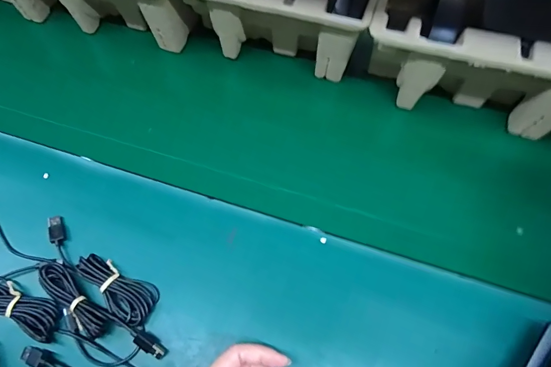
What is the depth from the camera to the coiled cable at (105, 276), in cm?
37.7
